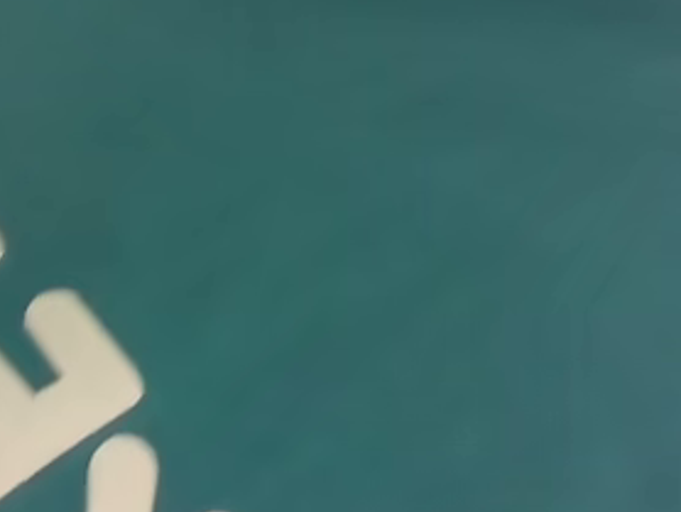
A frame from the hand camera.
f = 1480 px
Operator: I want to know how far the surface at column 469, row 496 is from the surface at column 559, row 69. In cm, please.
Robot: A straight line from the surface at column 469, row 496 to the surface at column 559, row 69 would be 11.3 cm long.
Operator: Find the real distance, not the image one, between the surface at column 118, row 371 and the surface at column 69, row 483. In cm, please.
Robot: The distance of the surface at column 118, row 371 from the surface at column 69, row 483 is about 2.6 cm.
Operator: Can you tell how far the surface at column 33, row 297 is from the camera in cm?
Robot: The distance from the camera to the surface at column 33, row 297 is 29.9 cm.
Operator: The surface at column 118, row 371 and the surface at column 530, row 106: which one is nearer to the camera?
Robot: Of the surface at column 118, row 371 and the surface at column 530, row 106, the shallower in depth is the surface at column 118, row 371.
